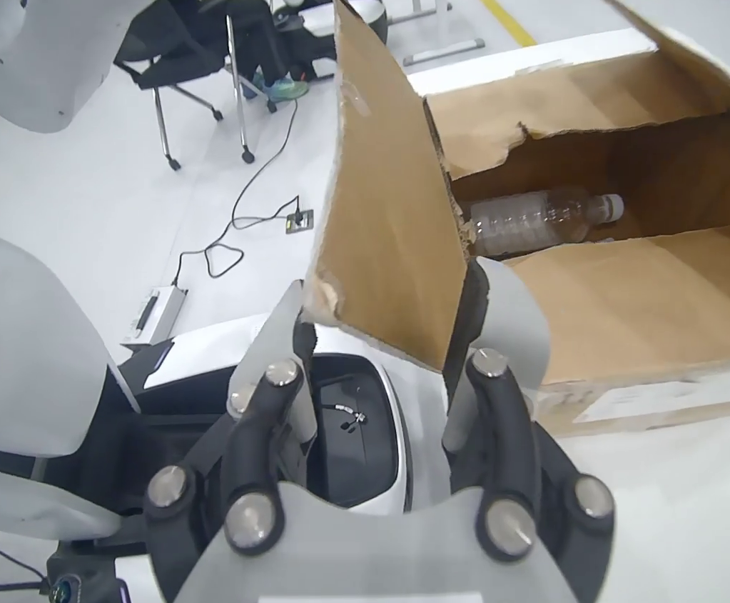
Could you check if pixel x=395, y=10 is closer to the camera than 370 centimeters? Answer yes or no. Yes
Could you check if pixel x=222, y=110 is closer to the camera than 410 centimeters? Answer yes or no. Yes
Could you check if pixel x=596, y=74 is closer to the camera than 60 centimeters? Answer yes or no. Yes
Could you check if pixel x=281, y=143 is closer to the camera than 290 centimeters? Answer yes or no. Yes
Could you check if pixel x=38, y=381 is closer to the camera than 10 centimeters? Answer yes or no. No
Could you check if pixel x=710, y=483 is closer to the camera than 20 centimeters? Answer yes or no. No
Can you tell how far pixel x=195, y=171 is from the camera? Use centimeters. 181 centimeters
Please estimate how far pixel x=222, y=110 lies from pixel x=596, y=74. Use centimeters. 235 centimeters
